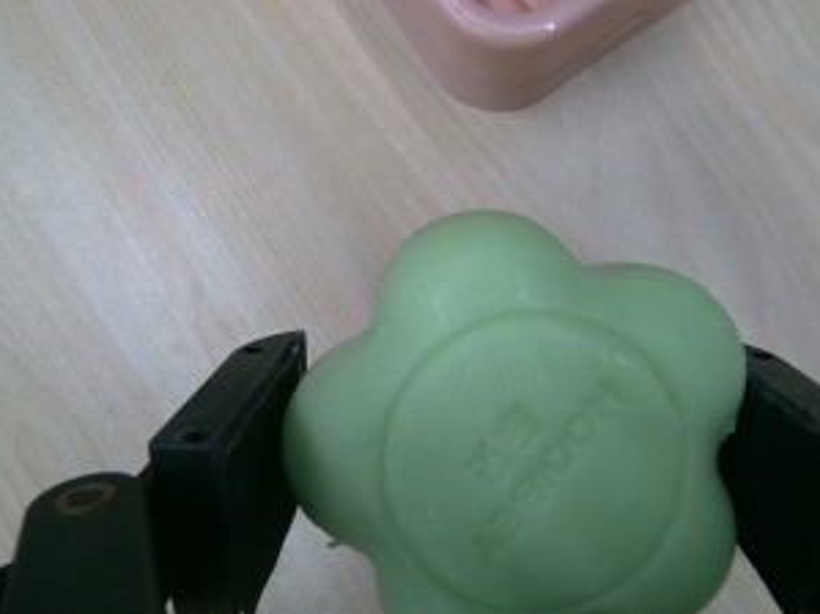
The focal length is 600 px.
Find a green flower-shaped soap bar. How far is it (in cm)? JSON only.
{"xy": [508, 426], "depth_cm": 7.0}
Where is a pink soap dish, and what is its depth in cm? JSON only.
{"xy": [505, 45], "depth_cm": 13.0}
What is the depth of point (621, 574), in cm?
7.2
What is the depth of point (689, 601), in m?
0.07
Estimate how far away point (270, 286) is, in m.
0.16
